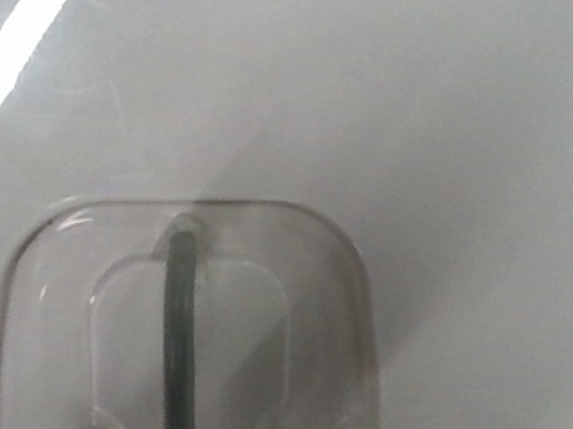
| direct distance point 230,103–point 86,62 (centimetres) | 4.1 |
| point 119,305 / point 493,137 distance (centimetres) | 11.9 |
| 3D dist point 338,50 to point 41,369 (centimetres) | 12.6 |
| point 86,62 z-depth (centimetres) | 19.5 |
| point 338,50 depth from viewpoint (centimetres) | 20.7 |
